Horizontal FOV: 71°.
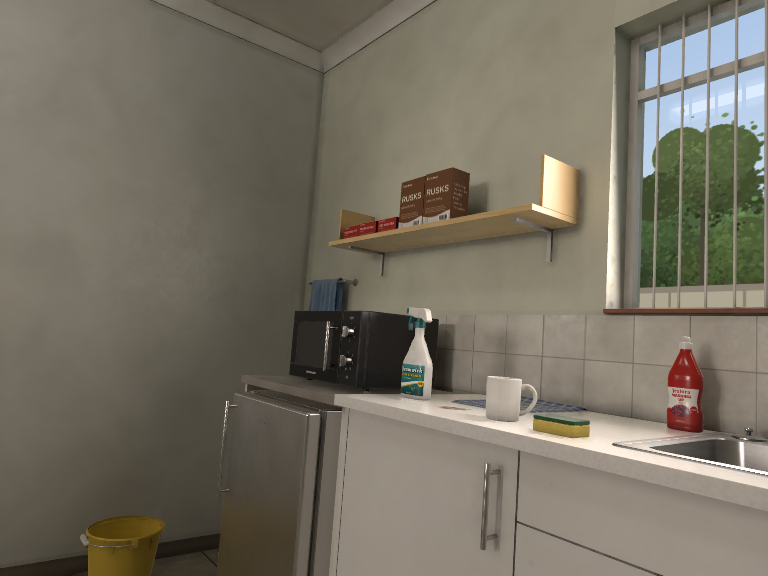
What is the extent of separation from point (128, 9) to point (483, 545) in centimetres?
268.8

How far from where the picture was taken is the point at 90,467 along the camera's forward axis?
2352 mm

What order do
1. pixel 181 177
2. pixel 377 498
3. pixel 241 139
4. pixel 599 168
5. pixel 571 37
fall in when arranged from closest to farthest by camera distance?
pixel 377 498 < pixel 599 168 < pixel 571 37 < pixel 181 177 < pixel 241 139

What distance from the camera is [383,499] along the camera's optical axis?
1.394 metres

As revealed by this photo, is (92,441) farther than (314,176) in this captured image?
No

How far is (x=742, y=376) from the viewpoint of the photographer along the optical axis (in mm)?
1304

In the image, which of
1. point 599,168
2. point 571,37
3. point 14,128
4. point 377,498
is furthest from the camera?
point 14,128

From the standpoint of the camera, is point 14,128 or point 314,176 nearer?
point 14,128

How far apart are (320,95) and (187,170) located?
941 millimetres

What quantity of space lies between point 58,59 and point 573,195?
2.203 meters

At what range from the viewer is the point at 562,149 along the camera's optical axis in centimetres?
179.7

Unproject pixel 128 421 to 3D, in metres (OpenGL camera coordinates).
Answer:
(-1.156, -0.604, -2.451)

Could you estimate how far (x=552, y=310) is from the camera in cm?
175.2

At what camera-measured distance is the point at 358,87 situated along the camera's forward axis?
9.352 ft

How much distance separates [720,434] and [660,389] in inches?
8.17

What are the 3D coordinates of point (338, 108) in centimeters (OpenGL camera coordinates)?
(-25.1, 99.0, -298.8)

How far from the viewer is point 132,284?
2482 millimetres

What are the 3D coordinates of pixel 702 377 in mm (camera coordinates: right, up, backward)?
(757, -213, -1287)

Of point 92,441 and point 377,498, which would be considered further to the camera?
point 92,441

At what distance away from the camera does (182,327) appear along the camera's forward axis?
8.575ft

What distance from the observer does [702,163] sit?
2.498 metres

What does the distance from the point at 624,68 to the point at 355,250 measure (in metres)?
1.295

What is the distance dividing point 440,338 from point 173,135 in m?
1.628
